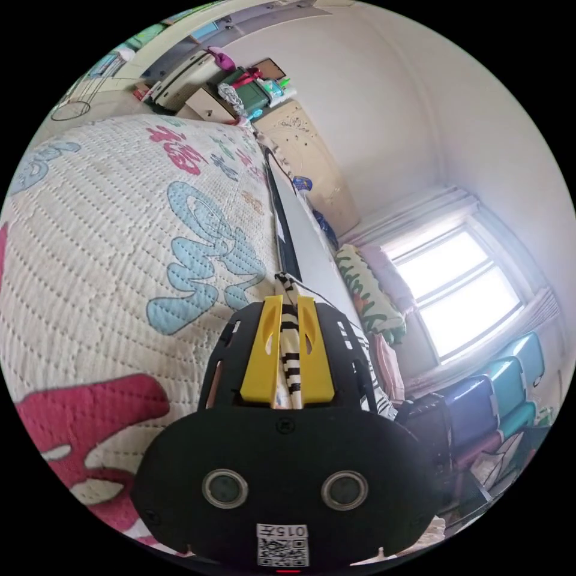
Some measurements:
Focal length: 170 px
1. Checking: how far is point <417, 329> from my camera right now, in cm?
152.7
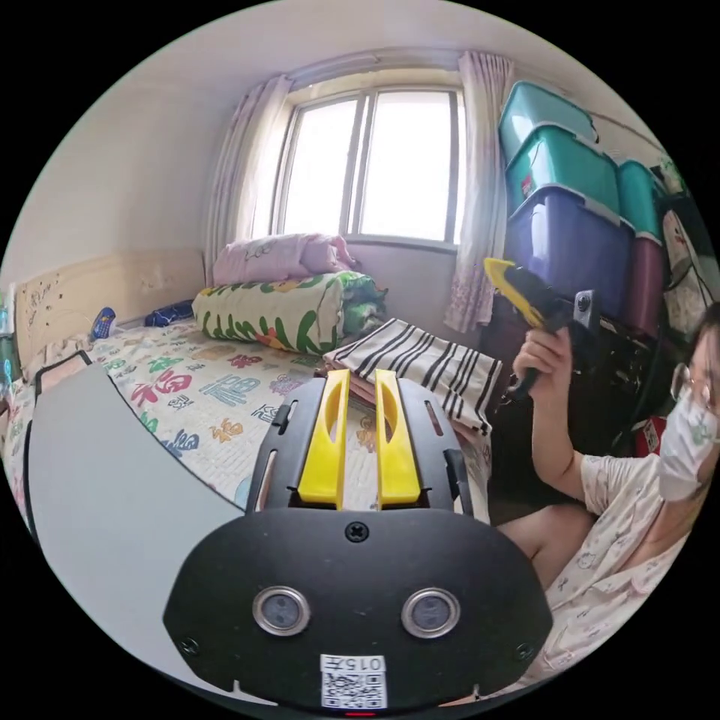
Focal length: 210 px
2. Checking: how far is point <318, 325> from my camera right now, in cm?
75.6
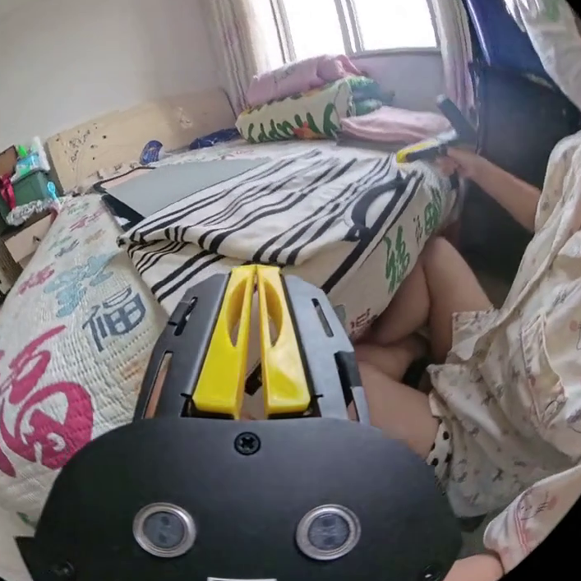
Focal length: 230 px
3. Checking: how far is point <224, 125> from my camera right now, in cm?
229.6
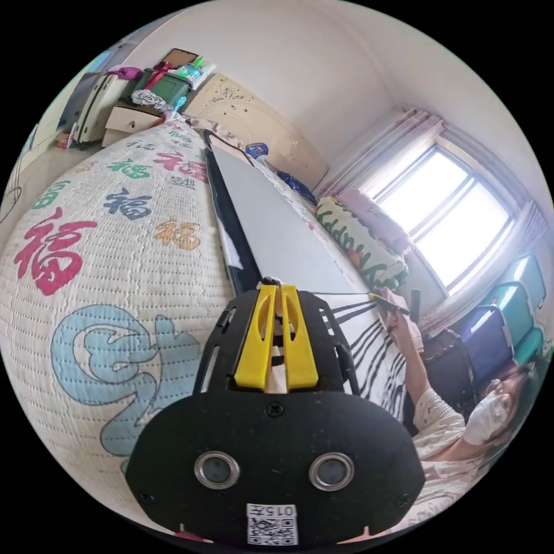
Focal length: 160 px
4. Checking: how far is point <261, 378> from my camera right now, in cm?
6.1
